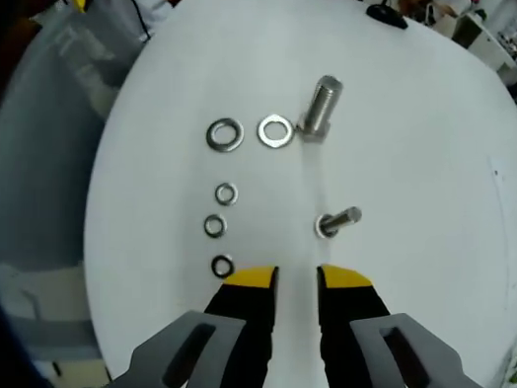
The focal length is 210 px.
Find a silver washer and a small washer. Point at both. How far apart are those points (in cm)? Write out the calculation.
Silver washer: at (275, 118), depth ≈ 19.8 cm
Small washer: at (227, 186), depth ≈ 16.8 cm
Gap across the image ≈ 7.4 cm
Depth gap = 19.8 - 16.8 = 3.0 cm
Distance = √(gap across the image² + depth gap²) = √(7.4² + 3.0²) = 8.0 cm
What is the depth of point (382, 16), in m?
0.329
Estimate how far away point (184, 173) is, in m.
0.167
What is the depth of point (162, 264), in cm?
13.6
